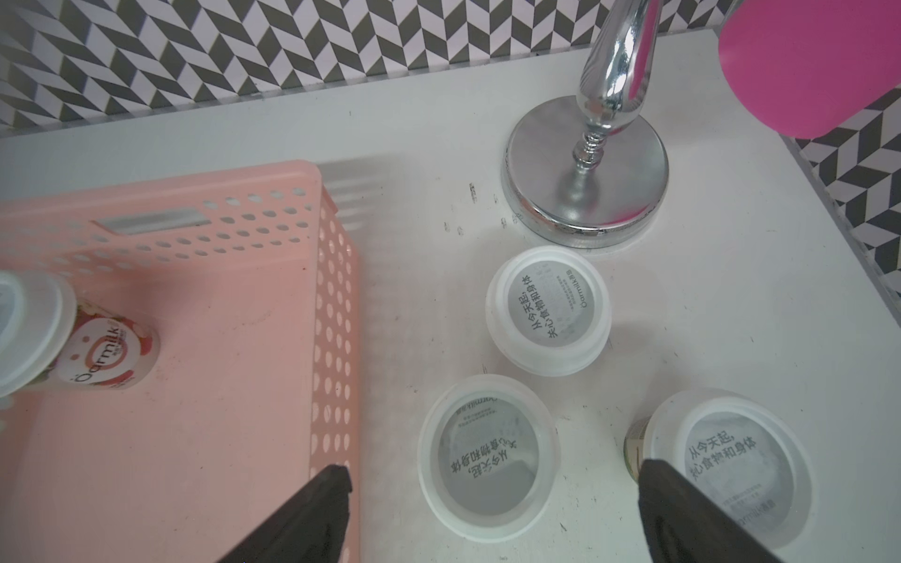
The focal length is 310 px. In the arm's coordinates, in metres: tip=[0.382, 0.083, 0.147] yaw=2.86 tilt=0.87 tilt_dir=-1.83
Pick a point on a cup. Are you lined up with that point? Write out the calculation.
Cup: at (486, 458)
Where the gripper would land, going straight down: (480, 459)
Gap right in the picture ≈ 0.003 m
Gap up in the picture ≈ 0.001 m
Picture right, in the arm's axes = (cos(yaw), sin(yaw)) = (cos(2.86), sin(2.86)) = (-0.961, 0.278)
Picture up, in the arm's axes = (-sin(yaw), cos(yaw)) = (-0.278, -0.961)
Move = gap right · picture right + gap up · picture up = 0.003 · (-0.961, 0.278) + 0.001 · (-0.278, -0.961) = (-0.003, 0.000) m
Goal = tip + move = (0.382, 0.083) + (-0.003, 0.000) = (0.379, 0.083) m
Length of the move = √((-0.003)² + 0.000²) = 0.003 m
Lined up (within 0.02 m)? 0.003 < 0.02, so yes
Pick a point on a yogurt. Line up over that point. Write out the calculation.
Yogurt: at (104, 353)
Where the gripper would land, going straight down: (480, 459)
Gap right in the picture ≈ -0.251 m
Gap up in the picture ≈ 0.058 m
Picture right, in the arm's axes = (cos(yaw), sin(yaw)) = (cos(2.86), sin(2.86)) = (-0.961, 0.278)
Picture up, in the arm's axes = (-sin(yaw), cos(yaw)) = (-0.278, -0.961)
Move = gap right · picture right + gap up · picture up = -0.251 · (-0.961, 0.278) + 0.058 · (-0.278, -0.961) = (0.225, -0.126) m
Goal = tip + move = (0.382, 0.083) + (0.225, -0.126) = (0.607, -0.043) m
Length of the move = √(0.225² + (-0.126)²) = 0.258 m
Lined up already (within 0.02 m)? 0.258 ≥ 0.02, so no
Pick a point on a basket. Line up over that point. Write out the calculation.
Basket: at (331, 303)
Where the gripper would land, going straight down: (480, 459)
Gap right in the picture ≈ -0.095 m
Gap up in the picture ≈ 0.083 m
Picture right, in the arm's axes = (cos(yaw), sin(yaw)) = (cos(2.86), sin(2.86)) = (-0.961, 0.278)
Picture up, in the arm's axes = (-sin(yaw), cos(yaw)) = (-0.278, -0.961)
Move = gap right · picture right + gap up · picture up = -0.095 · (-0.961, 0.278) + 0.083 · (-0.278, -0.961) = (0.068, -0.106) m
Goal = tip + move = (0.382, 0.083) + (0.068, -0.106) = (0.450, -0.023) m
Length of the move = √(0.068² + (-0.106)²) = 0.126 m
Lined up already (within 0.02 m)? 0.126 ≥ 0.02, so no
